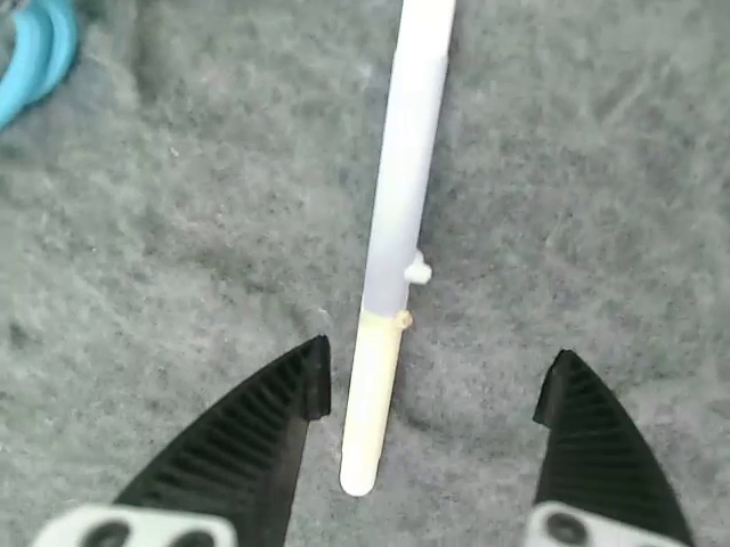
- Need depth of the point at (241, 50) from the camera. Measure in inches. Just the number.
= 4.7
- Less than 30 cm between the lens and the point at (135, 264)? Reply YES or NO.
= YES
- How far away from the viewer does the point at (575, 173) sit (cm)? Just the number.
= 13.1
